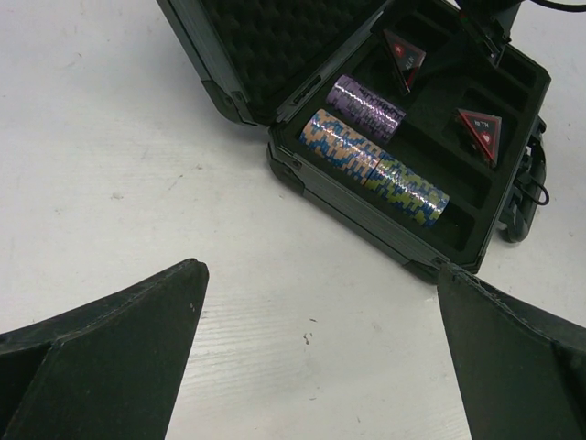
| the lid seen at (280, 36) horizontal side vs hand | left |
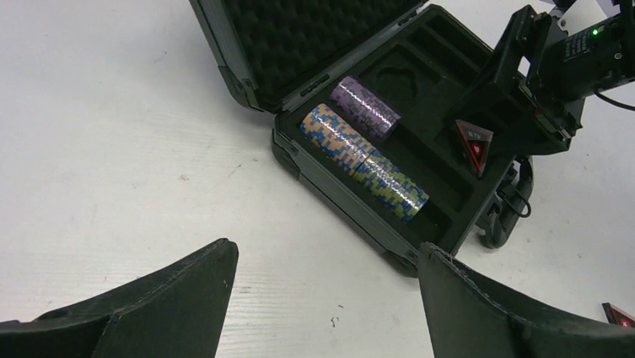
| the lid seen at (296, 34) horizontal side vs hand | left |
